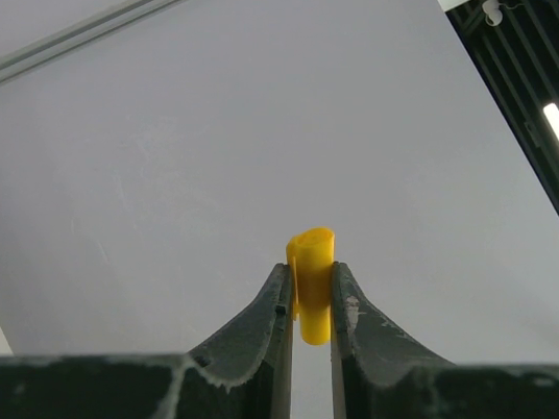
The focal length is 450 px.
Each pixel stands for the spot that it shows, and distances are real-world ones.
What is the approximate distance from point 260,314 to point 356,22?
2.785 feet

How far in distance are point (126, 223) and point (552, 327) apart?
2.609 ft

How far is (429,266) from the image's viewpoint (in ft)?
2.619

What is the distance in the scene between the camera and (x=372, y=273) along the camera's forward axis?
801mm

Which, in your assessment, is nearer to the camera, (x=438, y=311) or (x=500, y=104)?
(x=438, y=311)

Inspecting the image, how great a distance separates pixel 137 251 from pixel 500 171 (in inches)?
26.70

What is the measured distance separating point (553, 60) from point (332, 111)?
2.042 metres

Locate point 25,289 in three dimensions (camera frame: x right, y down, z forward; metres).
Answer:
(-0.439, 0.139, 0.815)

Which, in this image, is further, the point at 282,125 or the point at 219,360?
the point at 282,125

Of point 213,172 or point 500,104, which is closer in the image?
point 213,172

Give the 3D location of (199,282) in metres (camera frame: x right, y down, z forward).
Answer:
(-0.139, 0.130, 0.809)

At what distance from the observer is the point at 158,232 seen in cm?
81.9

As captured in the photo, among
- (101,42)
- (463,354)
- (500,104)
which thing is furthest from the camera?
(500,104)

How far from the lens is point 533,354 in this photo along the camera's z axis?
778 millimetres

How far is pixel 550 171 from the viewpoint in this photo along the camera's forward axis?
2.614m

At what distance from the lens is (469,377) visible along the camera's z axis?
1.28 inches

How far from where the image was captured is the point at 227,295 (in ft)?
2.642

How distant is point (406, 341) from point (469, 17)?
2.955m

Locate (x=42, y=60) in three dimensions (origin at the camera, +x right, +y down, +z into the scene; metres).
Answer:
(-0.422, -0.265, 0.843)

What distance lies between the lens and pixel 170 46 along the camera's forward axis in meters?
0.851

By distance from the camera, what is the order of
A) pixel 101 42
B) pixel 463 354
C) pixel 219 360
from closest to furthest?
pixel 219 360 < pixel 463 354 < pixel 101 42

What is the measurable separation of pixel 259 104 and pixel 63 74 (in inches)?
14.09

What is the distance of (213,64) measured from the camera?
2.775ft
